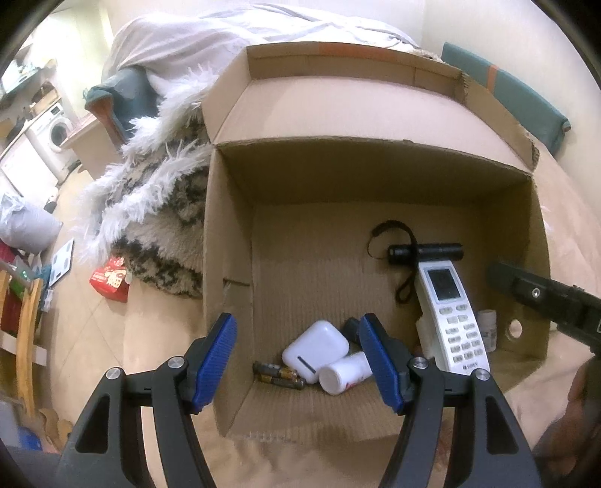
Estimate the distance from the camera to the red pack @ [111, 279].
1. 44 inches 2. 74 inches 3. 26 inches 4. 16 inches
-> 3. 26 inches
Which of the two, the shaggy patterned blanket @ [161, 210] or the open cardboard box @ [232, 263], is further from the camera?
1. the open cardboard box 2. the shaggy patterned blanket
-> 2. the shaggy patterned blanket
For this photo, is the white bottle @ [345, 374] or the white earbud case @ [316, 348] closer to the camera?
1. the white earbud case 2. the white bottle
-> 2. the white bottle
